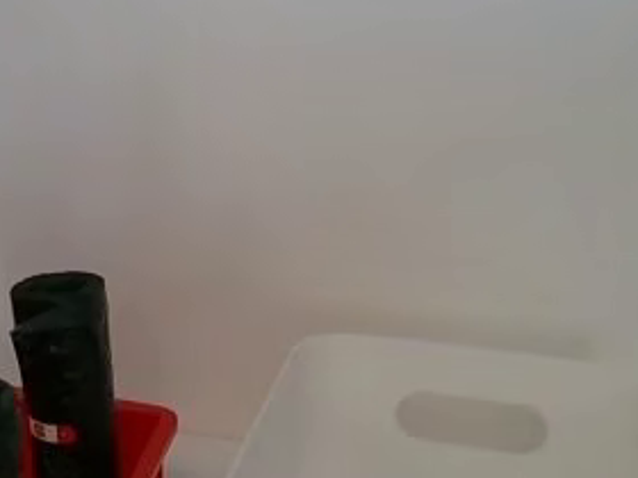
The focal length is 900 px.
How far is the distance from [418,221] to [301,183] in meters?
0.072

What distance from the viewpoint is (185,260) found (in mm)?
577

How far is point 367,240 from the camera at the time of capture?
1.832ft

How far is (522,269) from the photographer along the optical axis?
55.2 centimetres

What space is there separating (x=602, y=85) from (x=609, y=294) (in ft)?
0.395

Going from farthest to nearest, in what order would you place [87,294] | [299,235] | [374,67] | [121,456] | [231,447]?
[231,447], [299,235], [374,67], [121,456], [87,294]

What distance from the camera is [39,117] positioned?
0.557m

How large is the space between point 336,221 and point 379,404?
11.5 centimetres

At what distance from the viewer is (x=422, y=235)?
55.3 centimetres

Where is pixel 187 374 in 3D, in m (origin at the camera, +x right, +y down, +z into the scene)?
(-0.089, 0.093, 0.603)

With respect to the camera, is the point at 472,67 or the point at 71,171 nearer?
the point at 472,67

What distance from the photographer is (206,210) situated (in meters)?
0.564

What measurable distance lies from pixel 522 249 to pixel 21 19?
13.00 inches

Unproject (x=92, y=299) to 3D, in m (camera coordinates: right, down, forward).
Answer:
(-0.109, 0.029, 0.421)

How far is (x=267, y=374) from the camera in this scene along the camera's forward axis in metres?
0.597

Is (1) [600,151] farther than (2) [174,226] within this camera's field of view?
No

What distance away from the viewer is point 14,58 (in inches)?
21.51

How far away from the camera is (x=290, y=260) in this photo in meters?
0.569

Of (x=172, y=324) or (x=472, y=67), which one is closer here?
(x=472, y=67)

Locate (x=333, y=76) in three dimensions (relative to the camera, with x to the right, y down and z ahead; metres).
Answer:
(0.007, -0.093, 0.529)

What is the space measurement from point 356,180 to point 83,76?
0.587 feet

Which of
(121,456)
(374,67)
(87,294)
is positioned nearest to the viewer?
(87,294)

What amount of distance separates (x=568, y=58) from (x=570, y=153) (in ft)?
0.171
